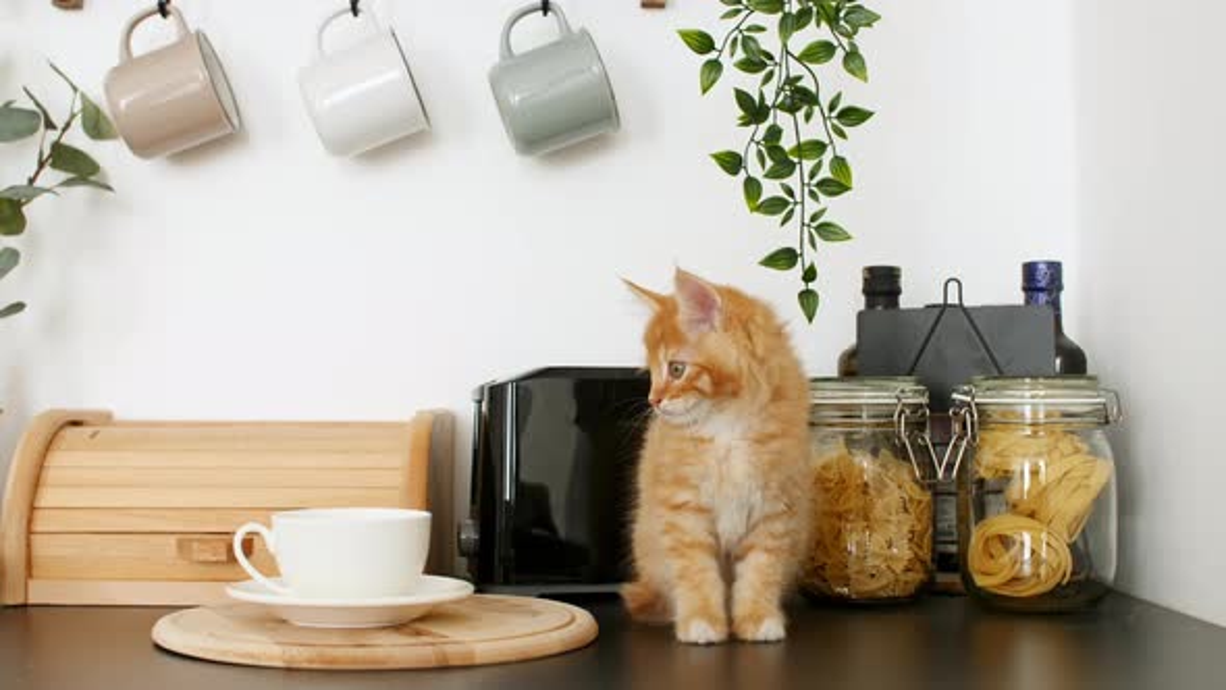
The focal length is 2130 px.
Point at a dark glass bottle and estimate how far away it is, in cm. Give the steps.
Pixel: (1050, 296)
Endpoints: (1035, 262), (1075, 373)
Size in pixels = √((1075 − 1035)² + (373 − 262)²) = 118 px
Actual size ≈ 8.7 cm
Distance = focal length × actual size / size in pixels = 2130 × 8.7 / 118 = 157.0 cm
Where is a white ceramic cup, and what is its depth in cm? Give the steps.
Pixel: (343, 551)
Endpoints: (235, 553), (429, 549)
Size in pixels = √((429 − 235)² + (553 − 549)²) = 194 px
Actual size ≈ 12.0 cm
Distance = focal length × actual size / size in pixels = 2130 × 12.0 / 194 = 131.8 cm
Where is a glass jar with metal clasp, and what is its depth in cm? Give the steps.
Pixel: (1035, 491)
Endpoints: (1029, 379), (1042, 609)
Size in pixels = √((1042 − 1029)² + (609 − 379)²) = 230 px
Actual size ≈ 15.8 cm
Distance = focal length × actual size / size in pixels = 2130 × 15.8 / 230 = 146.3 cm
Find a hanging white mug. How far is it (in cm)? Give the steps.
Pixel: (362, 90)
Endpoints: (343, 11), (375, 146)
Size in pixels = √((375 − 343)² + (146 − 11)²) = 139 px
Actual size ≈ 10.6 cm
Distance = focal length × actual size / size in pixels = 2130 × 10.6 / 139 = 162.4 cm
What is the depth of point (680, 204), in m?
1.704
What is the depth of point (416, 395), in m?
1.695
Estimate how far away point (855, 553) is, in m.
1.489
